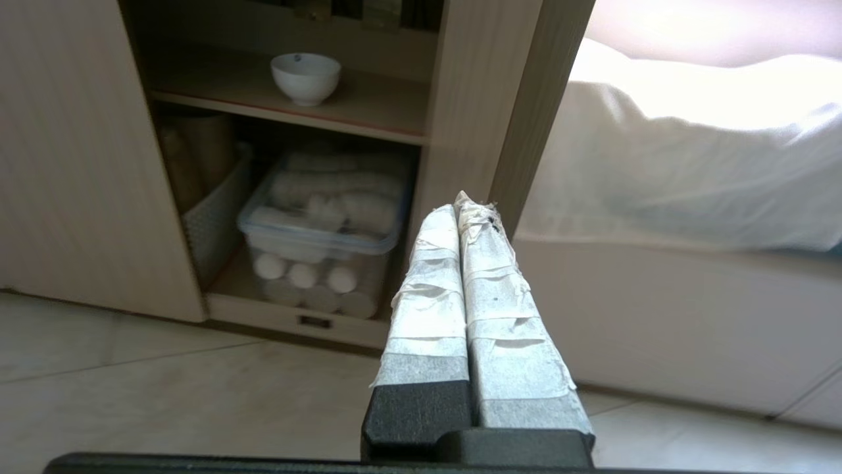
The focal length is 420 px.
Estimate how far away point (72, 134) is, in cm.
63.7
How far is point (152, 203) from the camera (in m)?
0.71
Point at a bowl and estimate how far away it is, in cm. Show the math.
Location: (305, 87)
Opposite edges: (273, 77), (338, 82)
Size in pixels = √((338 - 273)² + (82 - 77)²) = 65 px
Actual size ≈ 10.7 cm
Depth = focal length × actual size / size in pixels = 420 × 10.7 / 65 = 69.1 cm
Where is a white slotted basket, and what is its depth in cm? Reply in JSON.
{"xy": [208, 221], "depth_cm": 88.3}
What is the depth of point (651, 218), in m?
0.69
